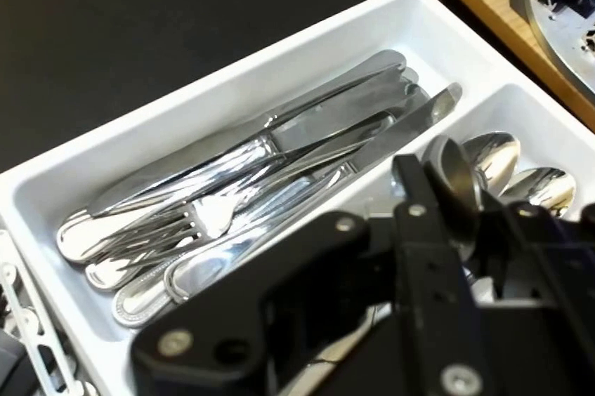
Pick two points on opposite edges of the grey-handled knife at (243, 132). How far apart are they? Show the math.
Actual size ≈ 22.1 cm
Endpoints: (88, 213), (398, 52)
Size in the image = √((398 - 88)² + (213 - 52)²) = 349 px
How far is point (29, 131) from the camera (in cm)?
29.0
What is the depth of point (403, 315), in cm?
8.8
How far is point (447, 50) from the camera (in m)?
0.35
